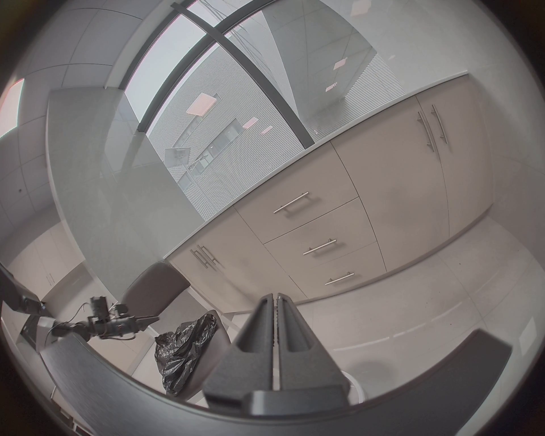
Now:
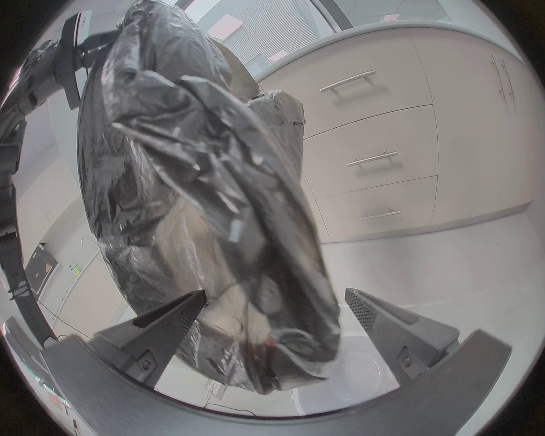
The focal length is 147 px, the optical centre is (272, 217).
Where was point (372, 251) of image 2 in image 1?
[346, 302]
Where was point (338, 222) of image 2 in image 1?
[311, 288]
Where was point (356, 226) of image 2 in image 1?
[326, 288]
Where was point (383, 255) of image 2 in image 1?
[355, 304]
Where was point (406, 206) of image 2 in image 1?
[359, 267]
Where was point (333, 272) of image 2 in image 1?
[317, 325]
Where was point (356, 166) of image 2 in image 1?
[312, 253]
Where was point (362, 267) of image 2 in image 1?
[339, 317]
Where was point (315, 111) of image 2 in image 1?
[274, 223]
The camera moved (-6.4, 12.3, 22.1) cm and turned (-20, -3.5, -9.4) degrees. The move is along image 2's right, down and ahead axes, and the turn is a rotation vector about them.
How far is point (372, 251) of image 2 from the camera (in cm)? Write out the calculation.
Match in image 1: (346, 302)
Lens distortion: too large to triangulate
Estimated depth ~ 59.9 cm
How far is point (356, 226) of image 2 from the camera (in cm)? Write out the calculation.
Match in image 1: (326, 288)
Lens distortion: too large to triangulate
Estimated depth ~ 56.4 cm
